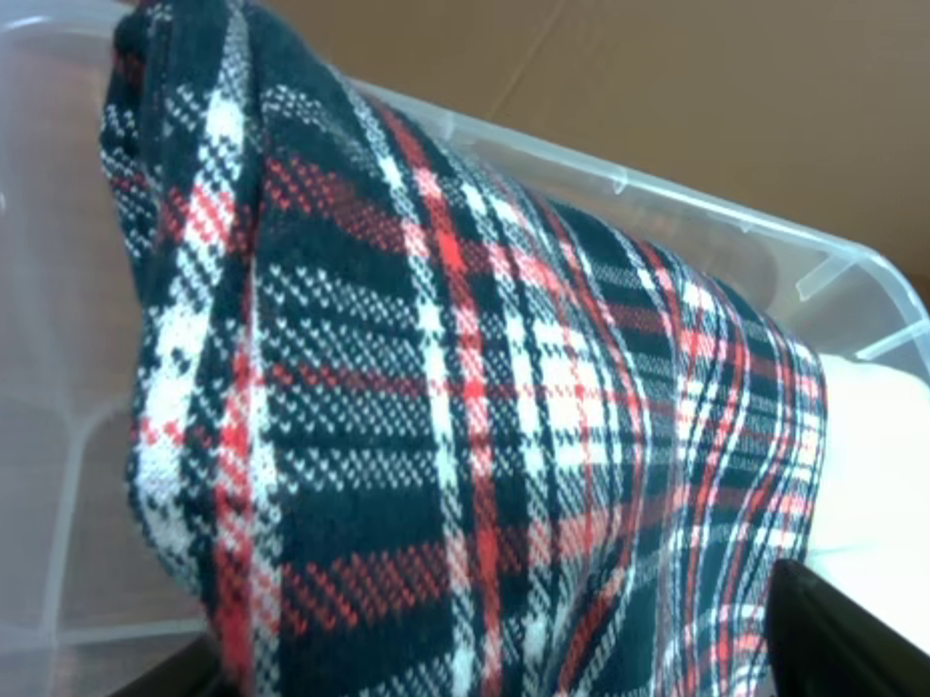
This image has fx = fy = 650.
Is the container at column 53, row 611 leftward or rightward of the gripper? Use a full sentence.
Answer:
The container at column 53, row 611 lies to the gripper's left.
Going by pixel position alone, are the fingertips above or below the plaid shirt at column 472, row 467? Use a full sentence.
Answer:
In the camera image, the fingertips are below the plaid shirt at column 472, row 467.
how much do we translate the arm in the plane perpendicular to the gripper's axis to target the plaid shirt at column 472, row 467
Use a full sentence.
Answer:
Lining the jaws up with the plaid shirt at column 472, row 467 requires a translation of 9 millimetres left and 29 millimetres up.
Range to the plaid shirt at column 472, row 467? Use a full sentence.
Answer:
Measured from the camera, the plaid shirt at column 472, row 467 is 73 millimetres away.
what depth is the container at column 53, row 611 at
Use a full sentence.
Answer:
The container at column 53, row 611 is at a depth of 178 millimetres.
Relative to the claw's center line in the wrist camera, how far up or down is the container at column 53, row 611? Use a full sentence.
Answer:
The gripper's vertical error to the container at column 53, row 611, expressed in its own frame, is 68 millimetres down.
